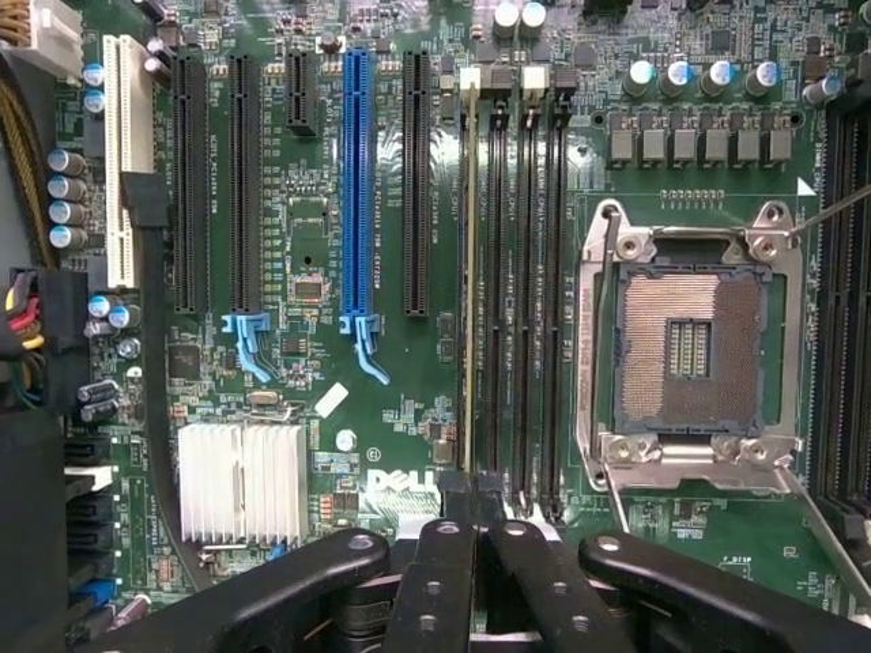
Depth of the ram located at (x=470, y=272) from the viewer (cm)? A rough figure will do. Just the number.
19
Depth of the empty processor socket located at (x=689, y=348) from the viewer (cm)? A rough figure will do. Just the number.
19
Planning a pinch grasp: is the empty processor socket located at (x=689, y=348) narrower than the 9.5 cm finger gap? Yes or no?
Yes
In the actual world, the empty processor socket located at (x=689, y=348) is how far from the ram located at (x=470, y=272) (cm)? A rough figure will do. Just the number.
8
